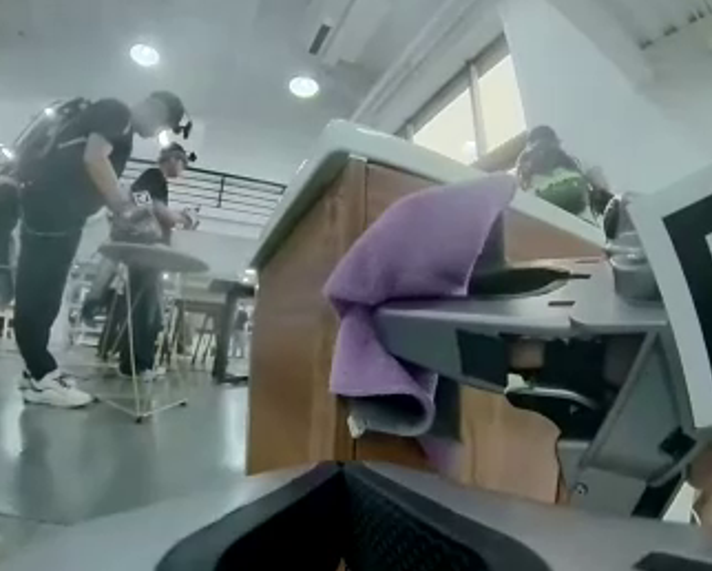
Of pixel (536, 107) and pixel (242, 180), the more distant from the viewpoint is pixel (242, 180).
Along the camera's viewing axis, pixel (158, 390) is 1.59 m out.
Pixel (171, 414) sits 1.17 m from the camera.
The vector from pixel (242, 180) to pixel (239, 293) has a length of 3.85 m.
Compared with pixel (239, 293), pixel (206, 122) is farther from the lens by 2.73 m.
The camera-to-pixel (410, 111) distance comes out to 5.26 m.
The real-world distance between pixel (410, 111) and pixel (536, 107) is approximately 2.81 m.
